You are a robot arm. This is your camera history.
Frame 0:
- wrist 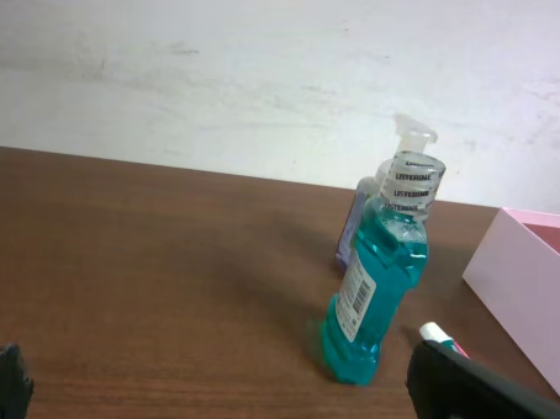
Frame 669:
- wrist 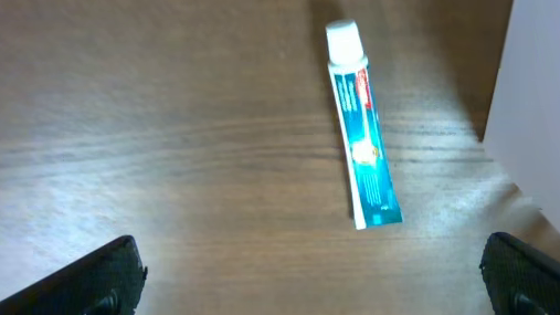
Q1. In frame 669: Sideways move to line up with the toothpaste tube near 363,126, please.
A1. Best guess: 2.7 centimeters to the right.

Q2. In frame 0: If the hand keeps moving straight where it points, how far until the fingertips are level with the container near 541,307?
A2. Roughly 21.5 centimeters ahead of the tips.

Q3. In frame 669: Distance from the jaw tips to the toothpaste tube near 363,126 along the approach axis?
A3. 11.3 centimeters ahead.

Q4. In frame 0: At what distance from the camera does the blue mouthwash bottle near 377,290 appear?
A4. 27.1 centimeters.

